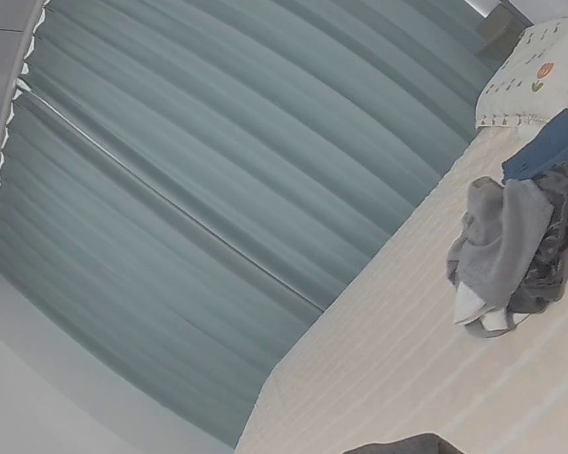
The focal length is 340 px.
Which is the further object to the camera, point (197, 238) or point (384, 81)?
point (197, 238)

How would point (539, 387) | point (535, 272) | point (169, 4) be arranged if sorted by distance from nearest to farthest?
point (539, 387)
point (535, 272)
point (169, 4)

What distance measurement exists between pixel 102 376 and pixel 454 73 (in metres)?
3.139

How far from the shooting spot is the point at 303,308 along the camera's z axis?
6.463ft

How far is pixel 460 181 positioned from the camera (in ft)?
3.353

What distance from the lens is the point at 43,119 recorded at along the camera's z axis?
2.080m

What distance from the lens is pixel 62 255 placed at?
7.785 ft

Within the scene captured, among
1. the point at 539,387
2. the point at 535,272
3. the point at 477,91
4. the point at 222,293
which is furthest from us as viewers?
the point at 222,293

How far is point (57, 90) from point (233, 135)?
4.176 ft

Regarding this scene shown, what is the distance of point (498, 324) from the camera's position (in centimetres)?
39.1

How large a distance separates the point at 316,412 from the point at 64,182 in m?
2.208

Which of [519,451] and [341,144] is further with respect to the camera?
[341,144]

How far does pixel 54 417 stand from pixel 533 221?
3.253 m

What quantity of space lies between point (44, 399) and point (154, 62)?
2.528 m

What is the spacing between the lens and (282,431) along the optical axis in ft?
3.112

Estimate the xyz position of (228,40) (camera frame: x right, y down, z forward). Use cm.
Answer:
(-29.2, -92.9, 165.3)

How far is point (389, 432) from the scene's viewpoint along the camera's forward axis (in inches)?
18.88

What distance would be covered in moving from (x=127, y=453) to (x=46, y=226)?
177.2 cm

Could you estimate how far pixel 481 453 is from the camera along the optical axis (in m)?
0.292

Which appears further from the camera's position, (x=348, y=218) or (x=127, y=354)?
(x=127, y=354)

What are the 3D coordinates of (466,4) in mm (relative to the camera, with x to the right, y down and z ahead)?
(786, -1062, 1326)

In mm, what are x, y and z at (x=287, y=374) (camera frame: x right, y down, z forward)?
(5, 626, 1396)

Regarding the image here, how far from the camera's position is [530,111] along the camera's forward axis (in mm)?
684
